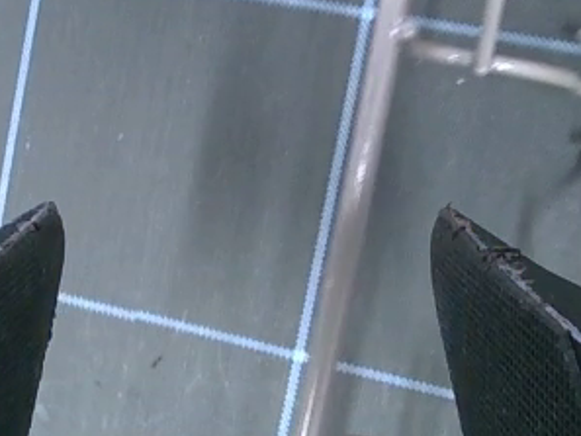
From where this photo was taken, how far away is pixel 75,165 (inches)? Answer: 9.8 inches
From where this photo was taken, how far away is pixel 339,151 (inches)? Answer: 9.2 inches
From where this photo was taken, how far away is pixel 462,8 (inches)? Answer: 8.8 inches
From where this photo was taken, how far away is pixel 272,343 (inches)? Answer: 9.7 inches
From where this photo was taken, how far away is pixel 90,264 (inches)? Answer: 9.9 inches
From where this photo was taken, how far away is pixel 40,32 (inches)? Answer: 9.6 inches
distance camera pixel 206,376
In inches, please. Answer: 9.9 inches
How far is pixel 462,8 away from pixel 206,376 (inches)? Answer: 5.5 inches
